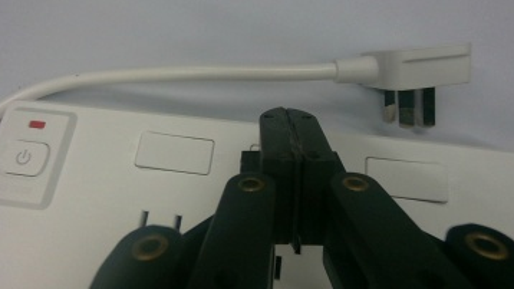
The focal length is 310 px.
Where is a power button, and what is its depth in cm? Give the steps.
Pixel: (26, 154)
Opposite edges: (23, 174), (27, 141)
Size in pixels = √((27 - 23)² + (174 - 141)²) = 33 px
Real size ≈ 1.3 cm
Distance from the camera = focal length · real size / size in pixels = 310 · 1.3 / 33 = 12.2 cm
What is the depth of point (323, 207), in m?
0.08
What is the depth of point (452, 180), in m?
0.12
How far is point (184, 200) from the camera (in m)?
0.12
